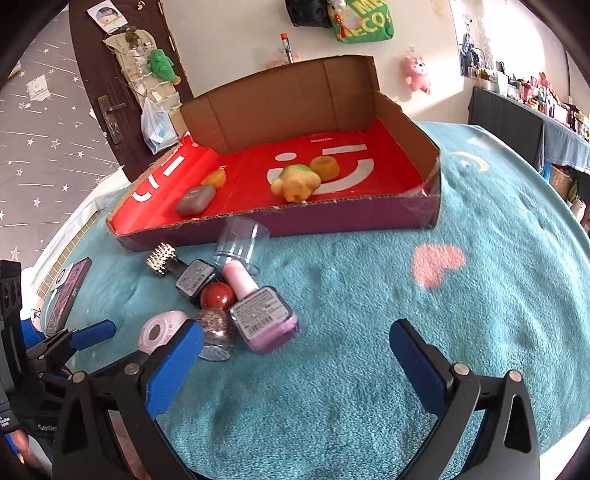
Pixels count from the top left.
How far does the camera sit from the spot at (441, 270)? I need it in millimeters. Around 141 mm.
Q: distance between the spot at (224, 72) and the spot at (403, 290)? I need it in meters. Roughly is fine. About 1.57 m apart.
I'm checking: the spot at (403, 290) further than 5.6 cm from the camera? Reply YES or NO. YES
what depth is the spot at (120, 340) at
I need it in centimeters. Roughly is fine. The depth is 16 cm.
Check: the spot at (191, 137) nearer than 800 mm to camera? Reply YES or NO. YES
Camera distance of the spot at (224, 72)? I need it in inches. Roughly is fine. 40 in, roughly.
